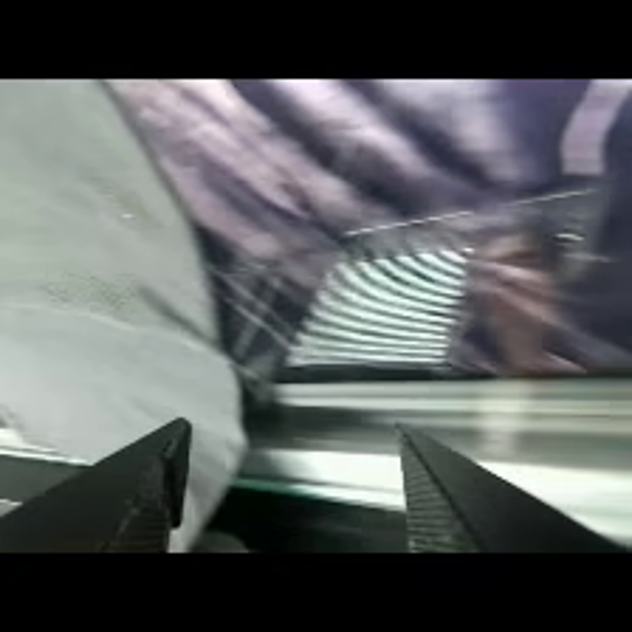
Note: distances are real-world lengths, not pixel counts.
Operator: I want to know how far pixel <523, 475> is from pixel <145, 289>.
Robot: 17 centimeters
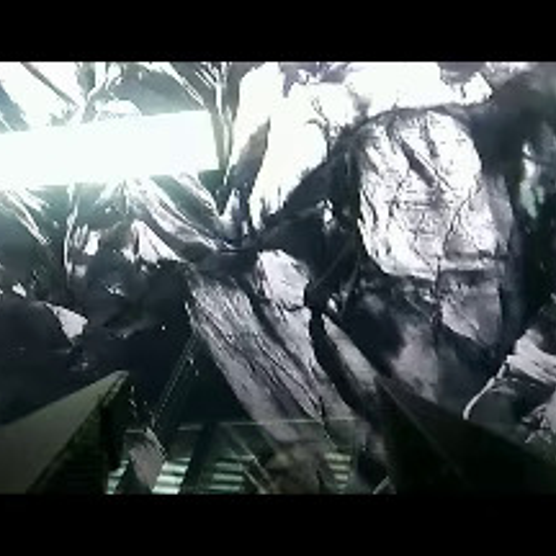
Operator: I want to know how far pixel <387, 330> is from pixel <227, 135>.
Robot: 13 centimeters
